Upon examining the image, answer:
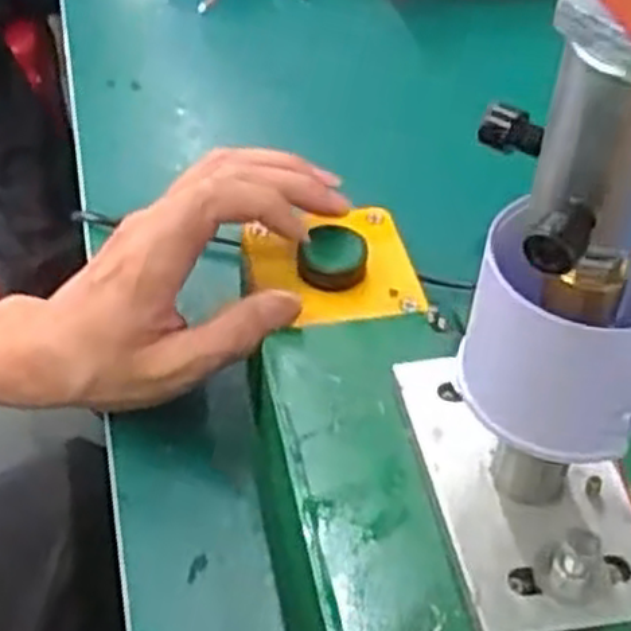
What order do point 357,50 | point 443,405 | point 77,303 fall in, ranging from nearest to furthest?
point 443,405 → point 77,303 → point 357,50

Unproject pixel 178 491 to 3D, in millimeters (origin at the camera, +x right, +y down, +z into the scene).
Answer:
(-57, 71, 403)

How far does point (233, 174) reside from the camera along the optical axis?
0.382 metres

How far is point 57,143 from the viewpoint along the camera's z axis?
1.008 metres

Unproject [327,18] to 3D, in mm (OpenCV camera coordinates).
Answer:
(9, -212, 682)

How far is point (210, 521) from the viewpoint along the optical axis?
39.6 cm

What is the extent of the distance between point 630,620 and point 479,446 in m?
0.066

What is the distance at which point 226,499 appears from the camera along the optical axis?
0.403m

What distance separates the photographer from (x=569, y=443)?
272 mm

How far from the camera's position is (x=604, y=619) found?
0.299 meters

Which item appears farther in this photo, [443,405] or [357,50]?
[357,50]

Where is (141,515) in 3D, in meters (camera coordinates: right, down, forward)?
(-0.070, 0.080, 0.395)

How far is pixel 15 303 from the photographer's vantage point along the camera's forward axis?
426mm

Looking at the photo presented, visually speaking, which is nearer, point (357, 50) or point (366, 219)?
point (366, 219)

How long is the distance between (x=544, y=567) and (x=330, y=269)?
14.0cm

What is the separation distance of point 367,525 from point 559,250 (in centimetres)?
13.9

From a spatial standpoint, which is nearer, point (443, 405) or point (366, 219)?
point (443, 405)

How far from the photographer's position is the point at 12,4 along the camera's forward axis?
105.0 cm

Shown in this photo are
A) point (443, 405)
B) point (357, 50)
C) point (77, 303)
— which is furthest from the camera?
point (357, 50)

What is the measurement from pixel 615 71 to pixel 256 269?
0.226 m

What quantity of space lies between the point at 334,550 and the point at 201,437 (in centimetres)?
11.9

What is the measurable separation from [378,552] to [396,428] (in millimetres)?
47

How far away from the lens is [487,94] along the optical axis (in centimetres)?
67.7
